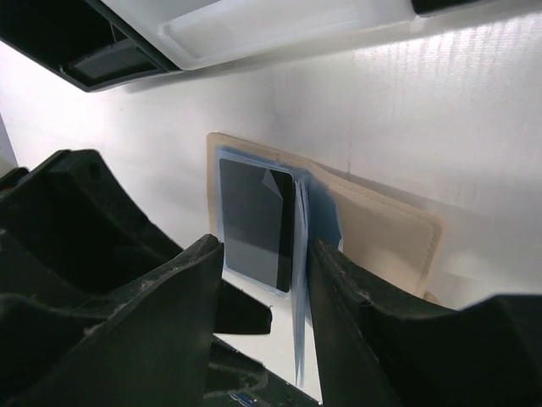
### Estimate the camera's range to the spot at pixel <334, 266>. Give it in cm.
10.1

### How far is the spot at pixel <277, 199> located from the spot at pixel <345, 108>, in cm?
6.6

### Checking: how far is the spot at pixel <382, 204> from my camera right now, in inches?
6.6

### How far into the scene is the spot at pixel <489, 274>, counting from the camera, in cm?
14.7

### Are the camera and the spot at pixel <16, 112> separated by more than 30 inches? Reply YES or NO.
NO

